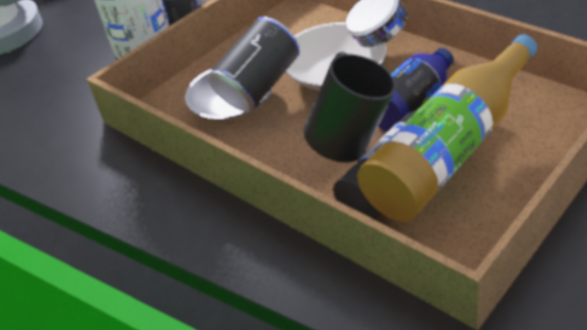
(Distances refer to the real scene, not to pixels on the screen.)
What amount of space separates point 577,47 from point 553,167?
0.170m

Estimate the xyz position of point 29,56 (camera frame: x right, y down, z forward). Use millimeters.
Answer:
(-421, -176, 1235)

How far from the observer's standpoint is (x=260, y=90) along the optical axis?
959 mm

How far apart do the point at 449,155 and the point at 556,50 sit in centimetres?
28.5

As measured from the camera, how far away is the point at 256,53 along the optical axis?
0.955 metres

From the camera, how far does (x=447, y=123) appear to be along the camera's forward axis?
79.4 cm

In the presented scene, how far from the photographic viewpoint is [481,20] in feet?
3.321

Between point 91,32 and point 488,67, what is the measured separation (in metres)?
0.701

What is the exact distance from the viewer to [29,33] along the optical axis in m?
1.259

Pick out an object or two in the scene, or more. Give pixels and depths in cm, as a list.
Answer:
- can [255,64]: 95.0 cm

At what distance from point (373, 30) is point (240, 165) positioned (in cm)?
28.4

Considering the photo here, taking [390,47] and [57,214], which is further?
[390,47]

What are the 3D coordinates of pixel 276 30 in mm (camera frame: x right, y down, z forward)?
(-22, -174, 968)

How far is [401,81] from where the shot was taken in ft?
3.083

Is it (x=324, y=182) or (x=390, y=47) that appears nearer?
(x=324, y=182)

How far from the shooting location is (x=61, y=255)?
2.096 metres

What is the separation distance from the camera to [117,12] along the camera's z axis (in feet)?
3.441
